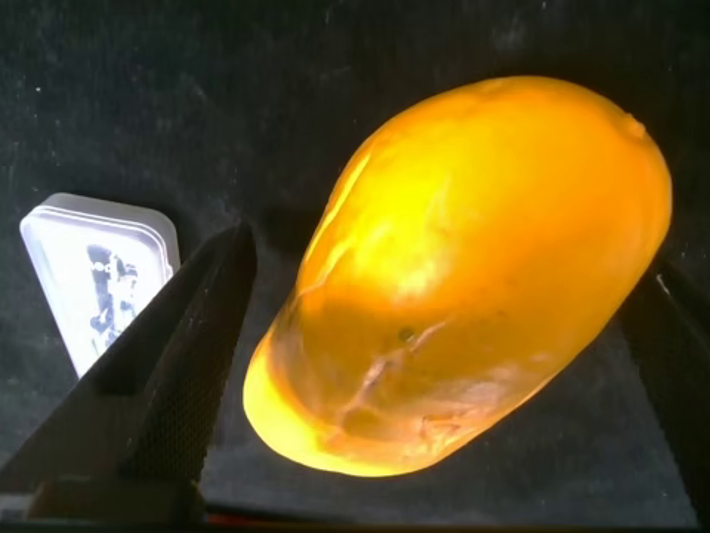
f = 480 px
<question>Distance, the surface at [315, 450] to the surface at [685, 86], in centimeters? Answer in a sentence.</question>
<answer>My estimate is 11 cm.</answer>
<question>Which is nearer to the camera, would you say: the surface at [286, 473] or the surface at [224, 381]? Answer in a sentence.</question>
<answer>The surface at [224, 381] is in front.</answer>
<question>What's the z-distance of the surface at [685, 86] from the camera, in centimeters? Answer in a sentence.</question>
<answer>It's roughly 9 cm from the lens.</answer>
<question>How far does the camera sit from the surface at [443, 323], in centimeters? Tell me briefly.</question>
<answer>8 cm from the camera.</answer>
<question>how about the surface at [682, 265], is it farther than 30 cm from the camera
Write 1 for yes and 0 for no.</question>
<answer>0</answer>
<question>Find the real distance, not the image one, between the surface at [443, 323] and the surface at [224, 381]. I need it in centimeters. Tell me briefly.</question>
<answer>Approximately 5 cm.</answer>
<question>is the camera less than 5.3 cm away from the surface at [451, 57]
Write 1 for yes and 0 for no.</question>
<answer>0</answer>
